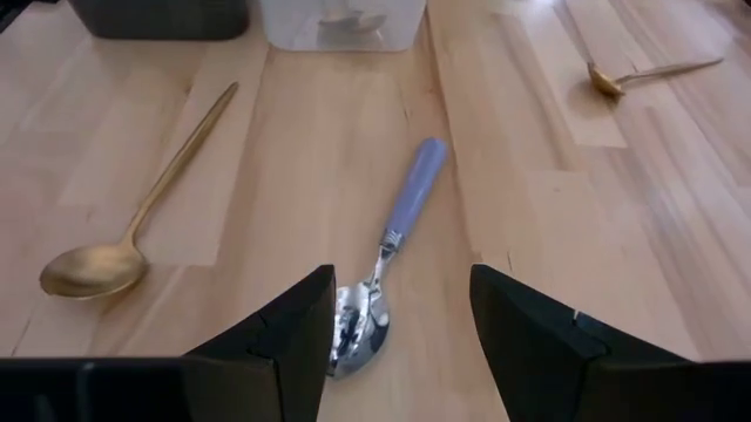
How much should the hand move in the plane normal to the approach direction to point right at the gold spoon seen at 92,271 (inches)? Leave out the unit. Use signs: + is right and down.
[-5.8, +1.4]
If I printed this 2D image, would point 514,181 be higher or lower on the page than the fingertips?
higher
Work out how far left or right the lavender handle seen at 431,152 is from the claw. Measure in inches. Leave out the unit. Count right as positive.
+1.1
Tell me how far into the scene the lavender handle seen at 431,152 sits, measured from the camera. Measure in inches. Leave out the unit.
9.7
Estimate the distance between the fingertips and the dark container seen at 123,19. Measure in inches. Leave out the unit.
12.1
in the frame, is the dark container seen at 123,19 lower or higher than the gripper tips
higher
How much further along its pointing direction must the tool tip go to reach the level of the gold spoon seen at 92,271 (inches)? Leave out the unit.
2.6
